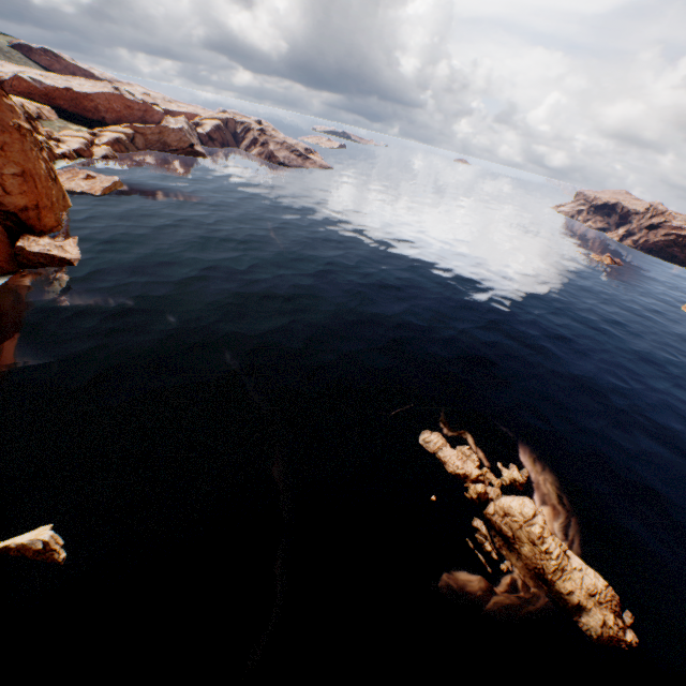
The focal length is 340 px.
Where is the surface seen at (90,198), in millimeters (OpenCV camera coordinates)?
(-45720, -26112, 62125)

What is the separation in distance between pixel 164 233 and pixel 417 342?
147 feet

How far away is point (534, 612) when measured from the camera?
21.4 m

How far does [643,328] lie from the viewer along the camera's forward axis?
65250mm

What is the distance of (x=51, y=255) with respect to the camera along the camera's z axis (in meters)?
41.4

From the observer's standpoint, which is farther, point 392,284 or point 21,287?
point 392,284

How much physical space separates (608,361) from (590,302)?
84.0 feet

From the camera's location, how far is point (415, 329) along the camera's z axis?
47219 millimetres

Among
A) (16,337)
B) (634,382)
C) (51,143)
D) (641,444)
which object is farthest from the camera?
(51,143)

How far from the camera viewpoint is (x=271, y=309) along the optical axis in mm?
44094

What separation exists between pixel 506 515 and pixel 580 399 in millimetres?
24126

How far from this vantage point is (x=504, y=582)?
22.5m

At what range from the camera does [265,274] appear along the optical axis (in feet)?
169

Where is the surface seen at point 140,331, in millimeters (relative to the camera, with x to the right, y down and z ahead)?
(-20856, -1162, 35406)

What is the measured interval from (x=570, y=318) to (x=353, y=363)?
46.9m

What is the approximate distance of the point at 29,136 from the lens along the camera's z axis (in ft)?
147

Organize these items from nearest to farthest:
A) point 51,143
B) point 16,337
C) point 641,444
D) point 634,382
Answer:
point 16,337, point 641,444, point 634,382, point 51,143

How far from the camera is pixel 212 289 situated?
4497 cm

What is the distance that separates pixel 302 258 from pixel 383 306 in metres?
17.9

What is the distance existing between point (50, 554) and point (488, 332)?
2011 inches

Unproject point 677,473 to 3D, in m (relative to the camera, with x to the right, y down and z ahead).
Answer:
(33.60, 13.06, 34.41)

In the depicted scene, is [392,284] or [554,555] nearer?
[554,555]

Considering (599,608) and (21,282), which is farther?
(21,282)
